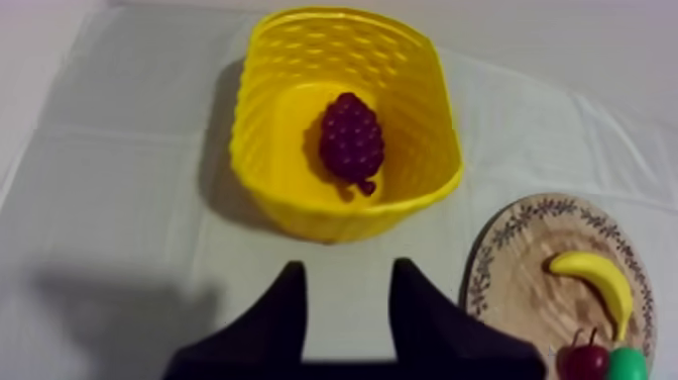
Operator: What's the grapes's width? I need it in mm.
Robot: 69
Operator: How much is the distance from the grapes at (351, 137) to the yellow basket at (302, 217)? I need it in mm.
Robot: 128
